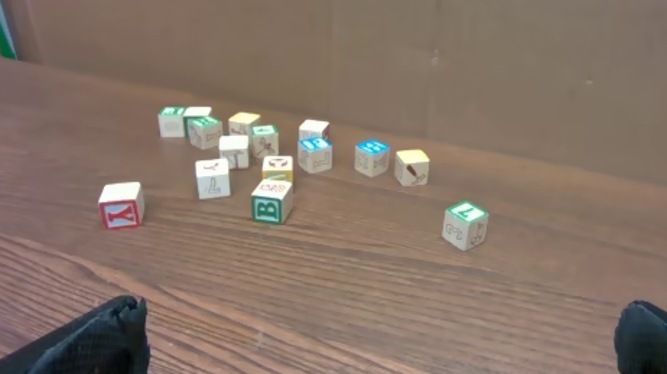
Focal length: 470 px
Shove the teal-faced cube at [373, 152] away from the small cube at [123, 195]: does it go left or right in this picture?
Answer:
right
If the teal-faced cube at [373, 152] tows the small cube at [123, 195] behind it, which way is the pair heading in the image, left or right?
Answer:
right
